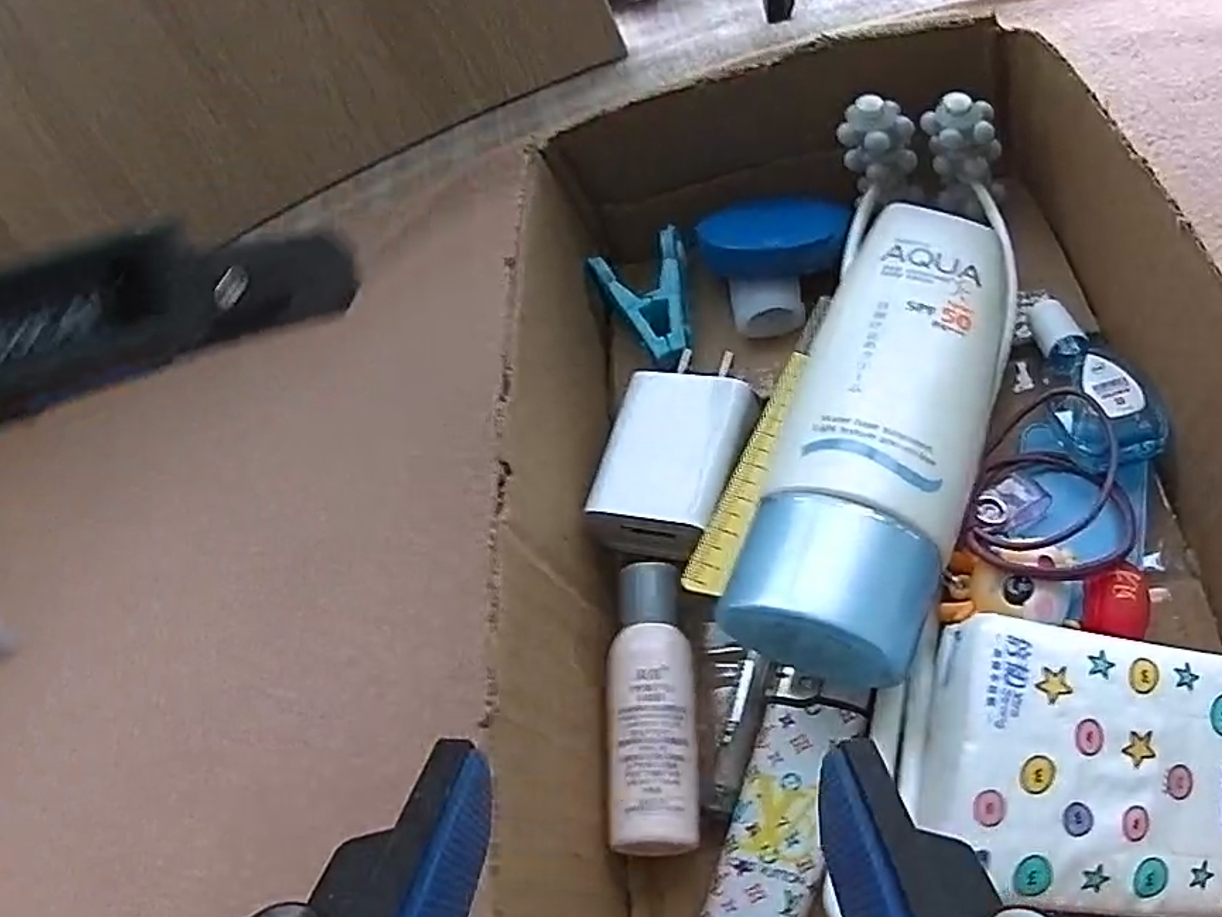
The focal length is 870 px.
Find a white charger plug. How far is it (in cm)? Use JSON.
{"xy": [683, 427], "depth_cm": 22.9}
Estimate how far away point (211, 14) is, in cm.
34.6
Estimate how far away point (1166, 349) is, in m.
0.190
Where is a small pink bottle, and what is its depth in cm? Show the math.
Pixel: (650, 663)
Endpoints: (650, 561), (655, 855)
Apparent size = √((655 - 650)² + (855 - 561)²) = 294 px
Actual size ≈ 7.1 cm
Distance = focal length × actual size / apparent size = 870 × 7.1 / 294 = 21.0 cm
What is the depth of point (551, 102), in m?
0.398
